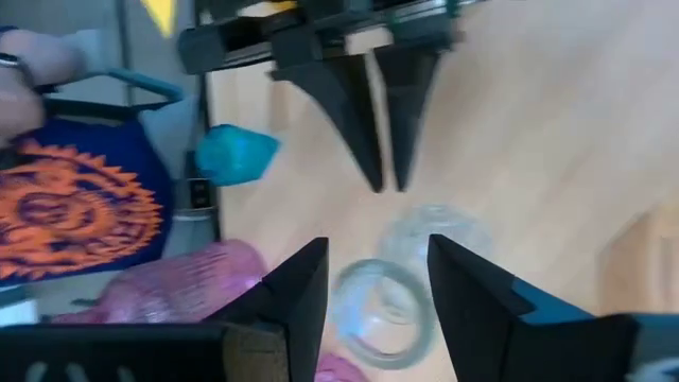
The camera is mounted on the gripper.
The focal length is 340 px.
What is the distance between the camera and the surface at 67,248? About 797 mm
I'm checking: the surface at 103,69 further than 600 mm from the camera? Yep
I'm trying to figure out how much farther back the surface at 452,133 is than the surface at 279,55. Any idea? About 55 mm
Depth of the surface at 593,289 from the viewer? About 180 mm
Tell me which of the surface at 145,220 and the surface at 279,47 is more distant from the lens. The surface at 145,220
